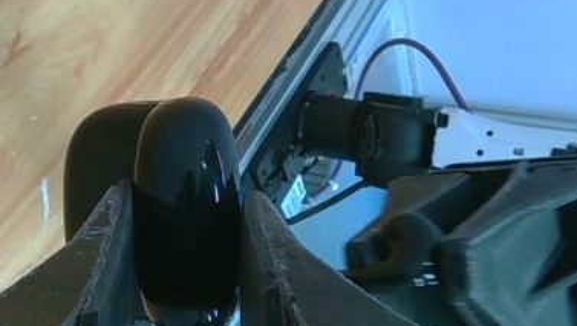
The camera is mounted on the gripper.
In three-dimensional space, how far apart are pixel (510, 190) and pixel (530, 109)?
Measured point to point, pixel (510, 190) and pixel (530, 109) are 835 millimeters apart.

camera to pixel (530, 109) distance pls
From the viewpoint of this photo, pixel (530, 109) is 971 millimeters away.

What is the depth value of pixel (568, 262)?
The depth of pixel (568, 262) is 195 millimeters.

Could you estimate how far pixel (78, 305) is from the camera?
The camera is separated from pixel (78, 305) by 82 millimeters.

